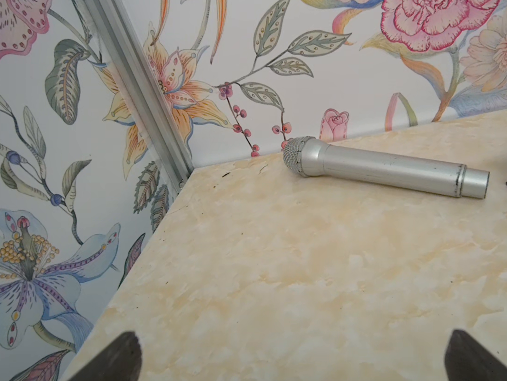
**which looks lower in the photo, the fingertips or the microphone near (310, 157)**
The fingertips

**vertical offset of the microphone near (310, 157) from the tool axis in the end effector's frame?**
67 mm down

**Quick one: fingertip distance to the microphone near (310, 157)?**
Approximately 289 mm

